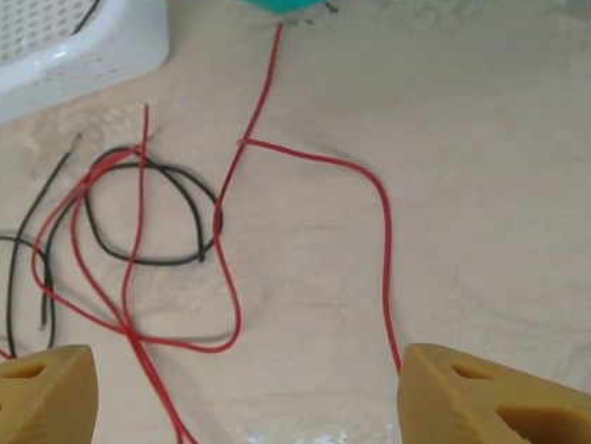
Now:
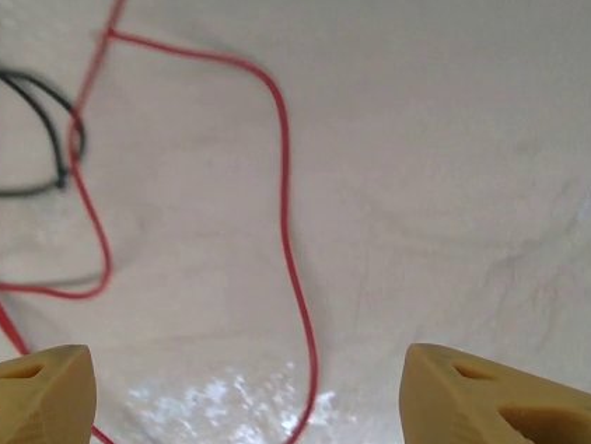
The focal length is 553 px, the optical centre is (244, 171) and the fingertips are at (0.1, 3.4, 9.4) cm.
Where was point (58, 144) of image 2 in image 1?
[201, 225]
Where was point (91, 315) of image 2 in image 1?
[218, 368]
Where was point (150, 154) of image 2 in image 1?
[275, 236]
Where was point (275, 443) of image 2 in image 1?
out of view
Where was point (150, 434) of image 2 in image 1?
out of view
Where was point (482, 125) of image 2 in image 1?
[562, 224]
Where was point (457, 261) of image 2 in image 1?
[541, 342]
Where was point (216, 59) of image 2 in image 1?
[332, 162]
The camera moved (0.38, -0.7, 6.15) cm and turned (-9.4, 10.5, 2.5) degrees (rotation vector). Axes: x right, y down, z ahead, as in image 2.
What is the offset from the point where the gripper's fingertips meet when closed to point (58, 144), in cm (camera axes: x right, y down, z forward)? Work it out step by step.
In image 1: (201, 225)
Lens distortion: small
With the camera's turn undone = (201, 225) rotated by (9.4, -10.5, -2.5) degrees = (97, 138)
Parallax in x = 97 - 58 = 39 px
Pixels from centre = 97 - 244 = -147 px
Depth = (focal length * move right - pixels from centre * move ahead) / parallax = (553 * 0.38 - (-147) * 6.15) / 39 = (210.14 - (-904.05)) / 39 = 1114.19 / 39 = 28.6 cm
Right of the camera = (x - centre x) * depth / focal length = (58 - 244) * 28.6 / 553 = -9.6 cm
Down from the camera = (y - centre y) * depth / focal length = (144 - 171) * 28.6 / 553 = -1.4 cm
Offset = (right, down, depth) - fingertips = (-9.6, -1.4, 28.6) - (0.1, 3.4, 9.4) = (-9.7, -4.8, 19.2) cm
Is that point where the fingertips would close? no
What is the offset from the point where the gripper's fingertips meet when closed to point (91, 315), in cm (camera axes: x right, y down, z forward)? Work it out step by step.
In image 1: (218, 368)
Lens distortion: small
With the camera's turn undone = (218, 368) rotated by (9.4, -10.5, -2.5) degrees = (124, 277)
Parallax in y = 277 - 315 = -38 px
Pixels from centre = 277 - 171 = 106 px
Depth = (focal length * move down - pixels from centre * move ahead) / parallax = (553 * (-0.7) - 106 * 6.15) / (-38) = (-387.1 - 651.9) / (-38) = -1039 / (-38) = 27.3 cm
Right of the camera = (x - centre x) * depth / focal length = (91 - 244) * 27.3 / 553 = -7.6 cm
Down from the camera = (y - centre y) * depth / focal length = (315 - 171) * 27.3 / 553 = 7.1 cm
Offset = (right, down, depth) - fingertips = (-7.6, 7.1, 27.3) - (0.1, 3.4, 9.4) = (-7.7, 3.7, 17.9) cm
Is that point where the fingertips would close? no
